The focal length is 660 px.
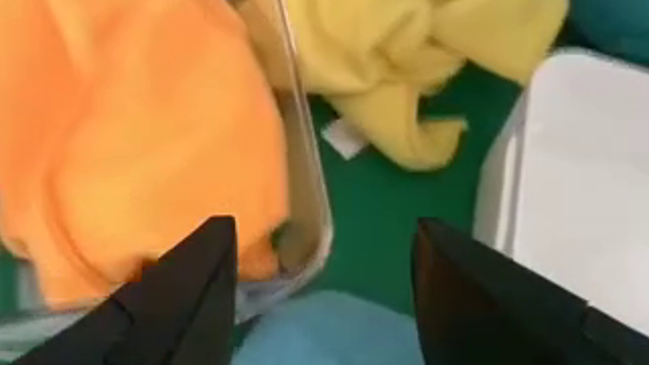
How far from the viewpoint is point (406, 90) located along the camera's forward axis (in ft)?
1.128

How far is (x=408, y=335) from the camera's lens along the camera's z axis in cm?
30.8

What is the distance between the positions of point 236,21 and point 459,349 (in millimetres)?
216

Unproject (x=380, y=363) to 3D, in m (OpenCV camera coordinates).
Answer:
(0.022, 0.075, 0.284)

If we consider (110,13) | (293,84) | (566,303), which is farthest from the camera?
(293,84)

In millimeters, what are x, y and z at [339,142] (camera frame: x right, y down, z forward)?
(7, -22, 363)

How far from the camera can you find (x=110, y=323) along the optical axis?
6.7 centimetres

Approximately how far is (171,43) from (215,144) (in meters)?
0.041

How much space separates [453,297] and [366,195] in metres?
0.270

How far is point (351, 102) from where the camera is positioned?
34.8 cm

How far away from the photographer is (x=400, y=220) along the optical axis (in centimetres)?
35.6

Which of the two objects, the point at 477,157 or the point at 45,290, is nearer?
the point at 45,290

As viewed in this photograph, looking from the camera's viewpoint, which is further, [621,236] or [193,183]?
[621,236]

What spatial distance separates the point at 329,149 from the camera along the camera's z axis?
36.3 cm

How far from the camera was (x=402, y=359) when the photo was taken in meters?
0.293

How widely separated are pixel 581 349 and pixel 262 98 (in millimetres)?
204

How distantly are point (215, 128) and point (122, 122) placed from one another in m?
0.034

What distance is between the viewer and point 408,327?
0.311m

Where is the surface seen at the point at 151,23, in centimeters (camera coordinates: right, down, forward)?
(-6.2, -5.7, 22.5)

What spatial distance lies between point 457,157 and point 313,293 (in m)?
0.112

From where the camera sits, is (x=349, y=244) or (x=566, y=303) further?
(x=349, y=244)

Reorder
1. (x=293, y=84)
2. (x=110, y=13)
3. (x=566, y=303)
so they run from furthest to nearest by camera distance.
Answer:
1. (x=293, y=84)
2. (x=110, y=13)
3. (x=566, y=303)

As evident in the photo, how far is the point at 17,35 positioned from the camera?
0.247 meters
